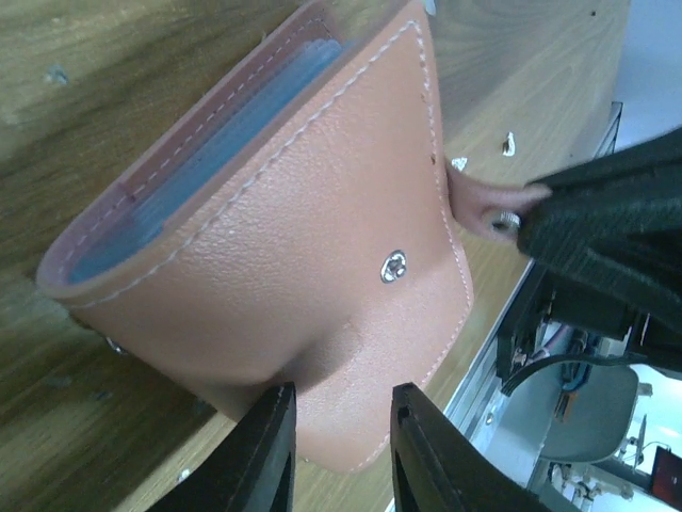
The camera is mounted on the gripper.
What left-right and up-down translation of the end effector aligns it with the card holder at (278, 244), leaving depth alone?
The lateral and vertical move bringing the gripper in line with the card holder at (278, 244) is 1.1 cm to the left and 4.3 cm up.
